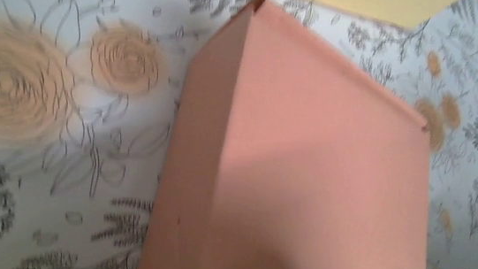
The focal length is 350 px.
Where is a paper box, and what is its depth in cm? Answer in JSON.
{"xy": [290, 209], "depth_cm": 10.2}
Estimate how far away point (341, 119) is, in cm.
12.0
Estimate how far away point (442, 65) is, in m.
0.27
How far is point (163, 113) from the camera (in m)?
0.13
